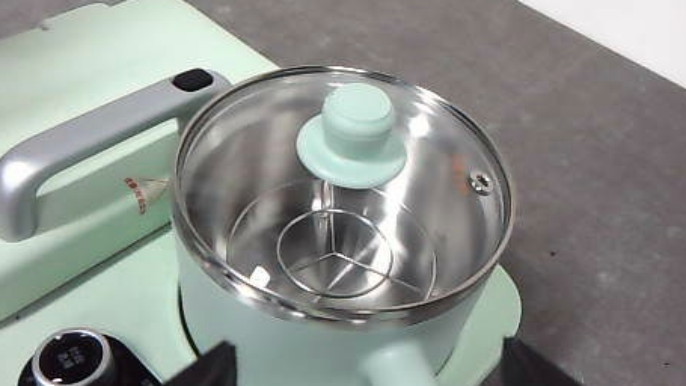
Compared to 3 cm, is the green knob at pixel (347, 145) wider? Answer yes or no. Yes
What's the distance to the green knob at pixel (347, 145) from the camera position? I need it in cm. Digits only. 28.4
